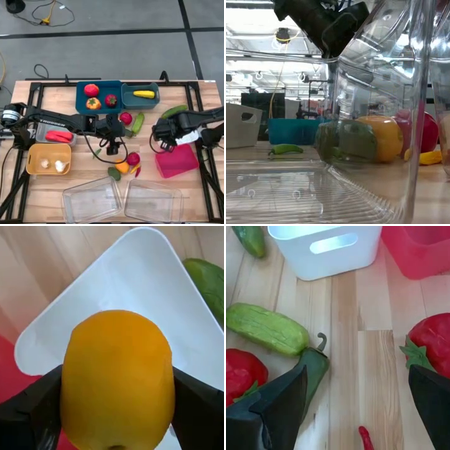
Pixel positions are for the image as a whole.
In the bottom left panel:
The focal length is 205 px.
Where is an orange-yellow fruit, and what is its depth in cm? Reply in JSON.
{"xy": [116, 379], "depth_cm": 7.7}
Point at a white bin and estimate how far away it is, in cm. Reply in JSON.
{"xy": [142, 294], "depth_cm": 23.2}
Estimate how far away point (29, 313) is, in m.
0.21
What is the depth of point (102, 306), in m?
0.23
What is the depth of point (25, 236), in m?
0.19
